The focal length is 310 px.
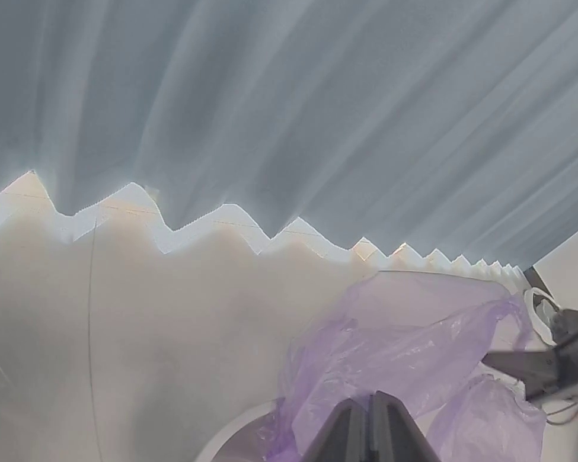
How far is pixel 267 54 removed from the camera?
1.089 ft

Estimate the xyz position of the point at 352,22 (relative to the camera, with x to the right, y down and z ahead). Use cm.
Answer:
(8.0, -31.1, 39.8)

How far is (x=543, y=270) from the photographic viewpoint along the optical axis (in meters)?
1.503

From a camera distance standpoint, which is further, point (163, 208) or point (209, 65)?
point (163, 208)

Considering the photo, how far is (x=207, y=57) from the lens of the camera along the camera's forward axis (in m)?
0.373

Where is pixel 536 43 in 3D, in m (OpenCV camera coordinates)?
(0.427, -0.358, 0.388)

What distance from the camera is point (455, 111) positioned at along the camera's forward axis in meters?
0.511

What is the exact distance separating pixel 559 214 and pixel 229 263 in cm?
141.6

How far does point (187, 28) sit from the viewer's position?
0.358 meters

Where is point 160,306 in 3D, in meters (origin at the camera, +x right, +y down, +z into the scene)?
(-0.213, 0.120, 0.491)

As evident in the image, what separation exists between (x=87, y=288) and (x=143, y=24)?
37.2 cm

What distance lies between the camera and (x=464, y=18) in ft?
1.108

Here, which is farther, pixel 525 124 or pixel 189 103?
pixel 525 124

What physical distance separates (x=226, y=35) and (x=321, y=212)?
453 millimetres

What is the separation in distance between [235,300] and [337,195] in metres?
0.319

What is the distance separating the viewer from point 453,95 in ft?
1.631

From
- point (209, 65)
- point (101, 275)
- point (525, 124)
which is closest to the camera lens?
point (209, 65)

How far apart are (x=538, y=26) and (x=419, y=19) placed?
259 mm

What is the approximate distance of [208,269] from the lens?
0.586 metres

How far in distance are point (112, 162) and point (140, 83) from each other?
0.434 ft

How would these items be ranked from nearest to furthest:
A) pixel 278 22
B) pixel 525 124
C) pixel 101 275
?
pixel 278 22 < pixel 101 275 < pixel 525 124

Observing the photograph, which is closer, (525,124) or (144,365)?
(144,365)

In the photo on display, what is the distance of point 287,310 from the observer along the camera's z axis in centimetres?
61.4
